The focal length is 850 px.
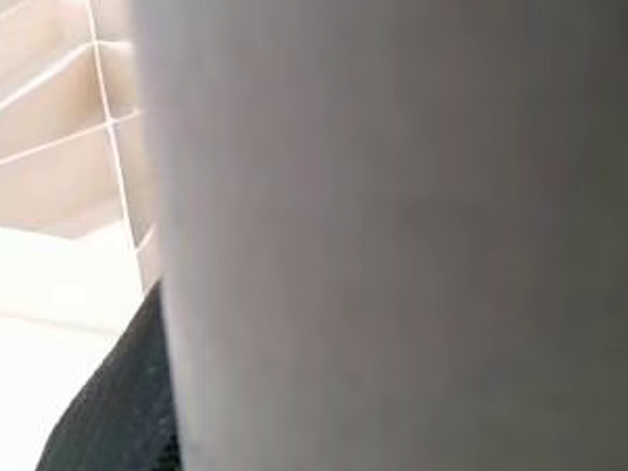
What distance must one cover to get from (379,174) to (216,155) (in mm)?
11

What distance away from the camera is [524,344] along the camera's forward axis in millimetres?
52

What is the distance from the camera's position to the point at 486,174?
0.05 metres

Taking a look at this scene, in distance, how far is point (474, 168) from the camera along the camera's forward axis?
4.6 centimetres

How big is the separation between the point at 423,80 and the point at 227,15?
0.47 inches

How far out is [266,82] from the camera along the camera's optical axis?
0.05 m

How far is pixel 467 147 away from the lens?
4.6cm

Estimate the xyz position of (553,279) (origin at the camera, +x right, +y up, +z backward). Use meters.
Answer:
(0.014, -0.002, -0.049)

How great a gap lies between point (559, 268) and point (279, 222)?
0.66 inches

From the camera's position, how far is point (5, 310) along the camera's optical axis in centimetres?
26.5

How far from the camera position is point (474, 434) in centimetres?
5.6

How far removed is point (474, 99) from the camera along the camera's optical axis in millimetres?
44

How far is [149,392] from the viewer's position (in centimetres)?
6.9

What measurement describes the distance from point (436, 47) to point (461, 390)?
0.02 metres

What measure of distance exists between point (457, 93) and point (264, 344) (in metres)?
0.02

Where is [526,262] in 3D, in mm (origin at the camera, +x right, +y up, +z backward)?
(12, -2, -49)

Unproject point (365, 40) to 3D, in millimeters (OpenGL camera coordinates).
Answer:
(3, 10, -44)
